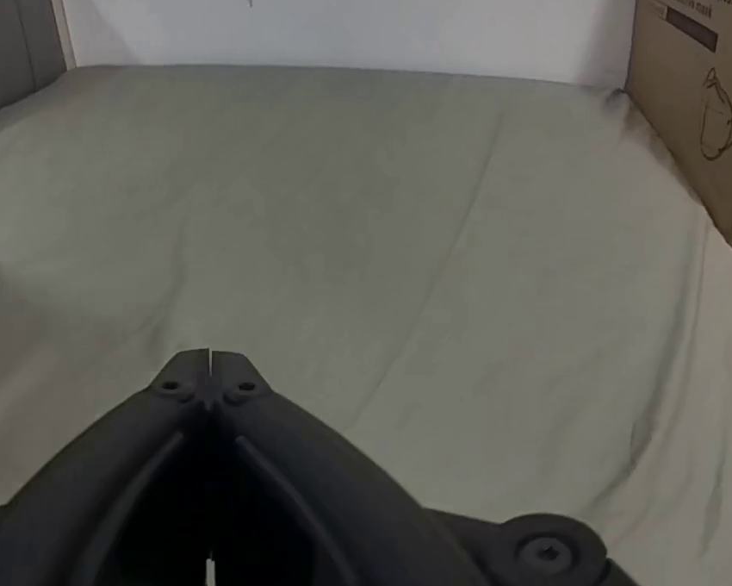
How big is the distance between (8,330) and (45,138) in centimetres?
53.7

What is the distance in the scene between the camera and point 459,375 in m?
0.430

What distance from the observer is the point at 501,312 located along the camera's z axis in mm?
488

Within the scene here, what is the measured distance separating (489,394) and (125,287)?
0.371m

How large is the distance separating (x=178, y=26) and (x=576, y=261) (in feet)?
3.567

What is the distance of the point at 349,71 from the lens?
103.0 centimetres

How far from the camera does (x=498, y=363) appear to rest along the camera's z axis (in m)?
0.442

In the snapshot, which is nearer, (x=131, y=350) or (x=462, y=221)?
(x=131, y=350)

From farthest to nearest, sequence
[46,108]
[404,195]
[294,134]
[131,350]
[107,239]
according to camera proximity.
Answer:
[46,108], [294,134], [404,195], [107,239], [131,350]

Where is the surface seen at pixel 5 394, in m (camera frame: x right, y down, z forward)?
(-0.303, 0.111, 0.353)

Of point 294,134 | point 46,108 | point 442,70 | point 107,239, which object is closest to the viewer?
point 107,239

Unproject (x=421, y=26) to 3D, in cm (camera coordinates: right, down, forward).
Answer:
(15.5, -57.6, 99.8)

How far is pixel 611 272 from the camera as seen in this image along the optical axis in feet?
1.755

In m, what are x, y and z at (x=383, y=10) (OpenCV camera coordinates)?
(0.071, -0.615, 0.984)

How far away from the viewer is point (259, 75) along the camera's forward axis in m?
1.011

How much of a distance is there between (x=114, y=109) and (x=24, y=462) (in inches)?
31.56

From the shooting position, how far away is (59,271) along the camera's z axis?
1.588 ft

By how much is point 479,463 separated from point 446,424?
4.3 cm

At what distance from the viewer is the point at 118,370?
39.8cm

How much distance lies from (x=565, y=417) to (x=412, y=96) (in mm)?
705

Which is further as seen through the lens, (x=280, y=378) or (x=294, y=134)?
(x=294, y=134)

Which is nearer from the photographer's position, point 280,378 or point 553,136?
point 280,378

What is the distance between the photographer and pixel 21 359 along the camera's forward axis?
38.5 cm
